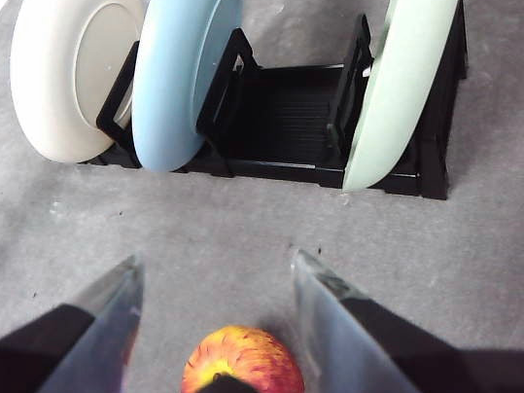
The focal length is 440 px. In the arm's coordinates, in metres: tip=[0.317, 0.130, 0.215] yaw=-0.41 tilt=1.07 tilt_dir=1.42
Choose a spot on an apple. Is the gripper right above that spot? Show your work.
Apple: pixel (246, 354)
Where the gripper would land: (351, 391)
Offset right in the picture ≈ -0.047 m
Offset up in the picture ≈ 0.012 m
Picture right, in the arm's axes = (cos(yaw), sin(yaw)) = (cos(-0.41), sin(-0.41)) = (0.917, -0.399)
Picture up, in the arm's axes = (-sin(yaw), cos(yaw)) = (0.399, 0.917)
Move = offset right * picture right + offset up * picture up = -0.047 * (0.917, -0.399) + 0.012 * (0.399, 0.917) = (-0.038, 0.030) m
New position = tip + move = (0.317, 0.130) + (-0.038, 0.030) = (0.279, 0.160) m
Distance to move = sqrt((-0.038)^2 + 0.030^2) = 0.048 m
Lined up (within 0.02 m)? 0.048 >= 0.02, so no
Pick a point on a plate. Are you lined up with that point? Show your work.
Plate: pixel (78, 28)
Where the gripper would land: (351, 391)
Offset right in the picture ≈ -0.153 m
Offset up in the picture ≈ 0.265 m
Picture right, in the arm's axes = (cos(yaw), sin(yaw)) = (cos(-0.41), sin(-0.41)) = (0.917, -0.399)
Picture up, in the arm's axes = (-sin(yaw), cos(yaw)) = (0.399, 0.917)
Move = offset right * picture right + offset up * picture up = -0.153 * (0.917, -0.399) + 0.265 * (0.399, 0.917) = (-0.035, 0.304) m
New position = tip + move = (0.317, 0.130) + (-0.035, 0.304) = (0.282, 0.434) m
Distance to move = sqrt((-0.035)^2 + 0.304^2) = 0.306 m
Lined up (within 0.02 m)? 0.306 >= 0.02, so no
